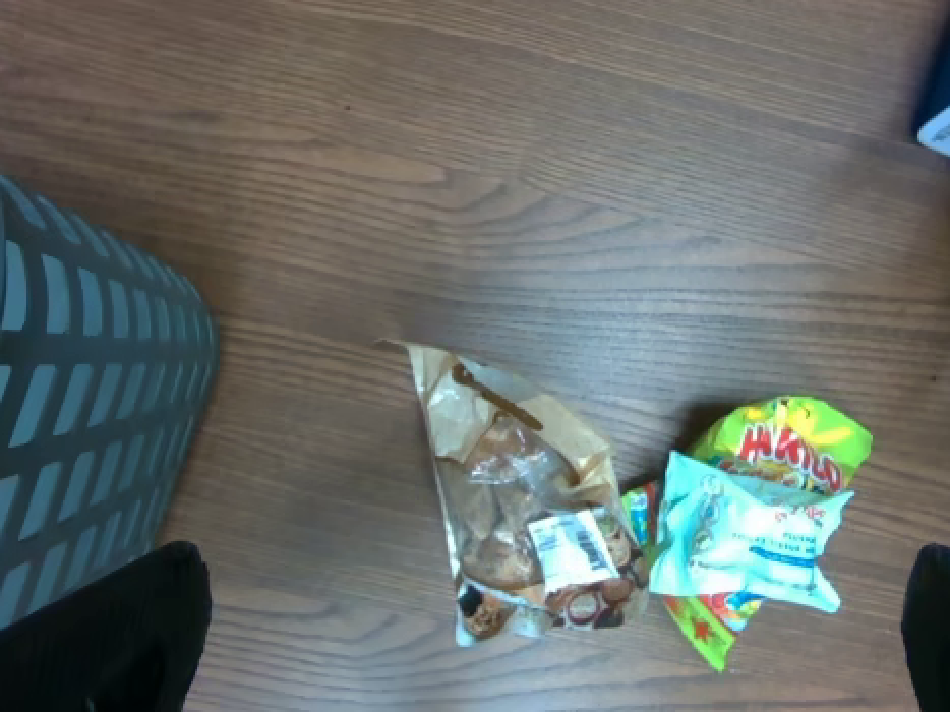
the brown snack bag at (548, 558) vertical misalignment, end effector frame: Down 212 mm.
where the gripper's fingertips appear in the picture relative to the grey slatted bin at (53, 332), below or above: Below.
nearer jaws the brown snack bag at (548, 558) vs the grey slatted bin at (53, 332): The grey slatted bin.
